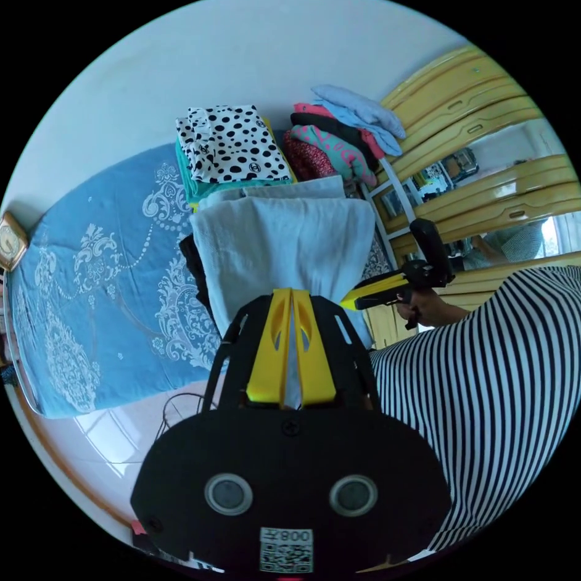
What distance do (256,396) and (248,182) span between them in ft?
1.941

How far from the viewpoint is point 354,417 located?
4.7cm

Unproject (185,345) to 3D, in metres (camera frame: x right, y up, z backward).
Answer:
(-0.456, -0.231, -0.645)

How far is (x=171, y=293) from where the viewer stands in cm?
64.0

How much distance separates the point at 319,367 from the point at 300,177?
41.21 inches

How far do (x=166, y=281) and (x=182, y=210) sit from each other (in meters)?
0.328

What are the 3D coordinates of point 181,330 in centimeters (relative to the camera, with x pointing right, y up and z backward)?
(-47.1, -16.6, -64.4)

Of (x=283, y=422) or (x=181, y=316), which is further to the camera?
(x=181, y=316)

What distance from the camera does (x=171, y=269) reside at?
2.102 ft

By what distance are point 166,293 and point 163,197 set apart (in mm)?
457

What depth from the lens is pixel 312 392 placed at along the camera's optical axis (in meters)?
0.062

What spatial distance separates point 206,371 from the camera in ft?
2.164

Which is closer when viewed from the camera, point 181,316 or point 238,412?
point 238,412

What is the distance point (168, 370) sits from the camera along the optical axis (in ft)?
1.983

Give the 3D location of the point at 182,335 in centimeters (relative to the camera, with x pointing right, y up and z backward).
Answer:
(-46.7, -19.0, -64.4)

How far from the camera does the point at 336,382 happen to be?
0.212 feet

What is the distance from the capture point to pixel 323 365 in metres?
0.072

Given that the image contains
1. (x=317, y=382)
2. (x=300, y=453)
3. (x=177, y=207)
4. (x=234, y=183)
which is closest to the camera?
(x=300, y=453)

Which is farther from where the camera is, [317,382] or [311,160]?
[311,160]

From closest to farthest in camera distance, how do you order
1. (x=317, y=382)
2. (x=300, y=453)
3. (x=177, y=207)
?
(x=300, y=453), (x=317, y=382), (x=177, y=207)

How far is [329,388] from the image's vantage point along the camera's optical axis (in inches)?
2.48

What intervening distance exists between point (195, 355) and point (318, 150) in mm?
1221

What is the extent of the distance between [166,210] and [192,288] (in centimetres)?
39.1
